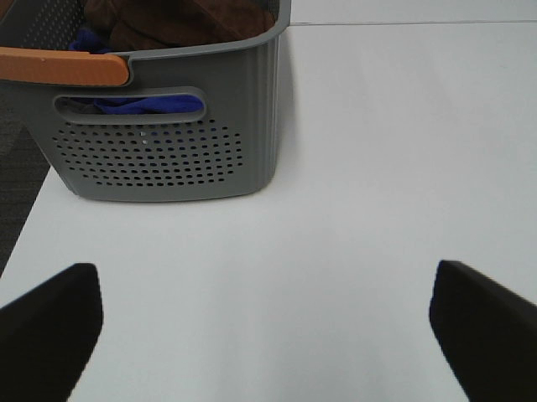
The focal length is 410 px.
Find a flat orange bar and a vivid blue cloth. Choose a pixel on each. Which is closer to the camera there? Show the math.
Flat orange bar: at (63, 68), depth ≈ 29.6 cm
Vivid blue cloth: at (152, 104), depth ≈ 36.6 cm
Depths: 29.6 < 36.6
Closer to the camera: flat orange bar
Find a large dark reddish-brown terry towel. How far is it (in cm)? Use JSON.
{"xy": [185, 20], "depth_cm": 47.4}
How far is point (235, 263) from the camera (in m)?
0.40
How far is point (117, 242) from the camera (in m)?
0.42
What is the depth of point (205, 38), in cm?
48.2
